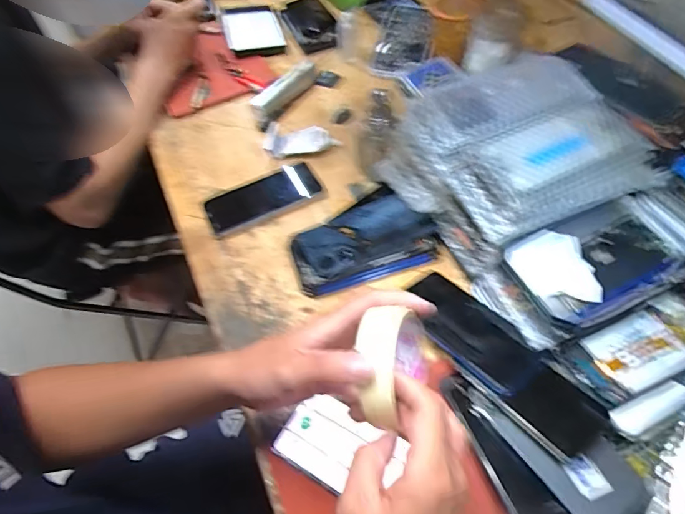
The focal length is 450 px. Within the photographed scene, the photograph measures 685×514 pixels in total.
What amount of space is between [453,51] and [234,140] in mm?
395

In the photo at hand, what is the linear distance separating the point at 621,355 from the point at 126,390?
1.472ft

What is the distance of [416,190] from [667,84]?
0.285 m

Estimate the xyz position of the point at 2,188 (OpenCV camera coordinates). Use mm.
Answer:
(-442, -89, 578)

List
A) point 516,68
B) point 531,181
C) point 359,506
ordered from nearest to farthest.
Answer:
point 359,506 → point 531,181 → point 516,68

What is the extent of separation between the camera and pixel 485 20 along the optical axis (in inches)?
26.27

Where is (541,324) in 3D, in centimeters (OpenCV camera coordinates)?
(19.7, 6.7, 44.1)

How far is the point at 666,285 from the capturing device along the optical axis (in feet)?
1.482

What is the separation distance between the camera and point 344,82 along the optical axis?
763mm

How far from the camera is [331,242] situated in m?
0.533

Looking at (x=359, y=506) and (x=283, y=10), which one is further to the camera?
(x=283, y=10)

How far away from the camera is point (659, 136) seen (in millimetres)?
459

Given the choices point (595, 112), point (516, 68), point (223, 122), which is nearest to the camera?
point (595, 112)

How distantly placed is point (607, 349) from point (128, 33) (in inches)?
33.42

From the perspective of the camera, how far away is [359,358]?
0.296 m

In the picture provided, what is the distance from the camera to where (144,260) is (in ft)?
2.570

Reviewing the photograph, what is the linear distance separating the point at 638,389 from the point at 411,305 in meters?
0.245

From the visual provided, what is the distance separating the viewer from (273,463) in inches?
16.37

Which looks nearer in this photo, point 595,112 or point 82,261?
point 595,112

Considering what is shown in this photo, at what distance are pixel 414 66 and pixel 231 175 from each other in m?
0.354

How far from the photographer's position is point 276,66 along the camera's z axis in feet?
2.627

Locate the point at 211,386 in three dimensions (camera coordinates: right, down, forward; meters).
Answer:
(-0.099, 0.098, 0.337)

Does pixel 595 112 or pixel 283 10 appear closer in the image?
pixel 595 112
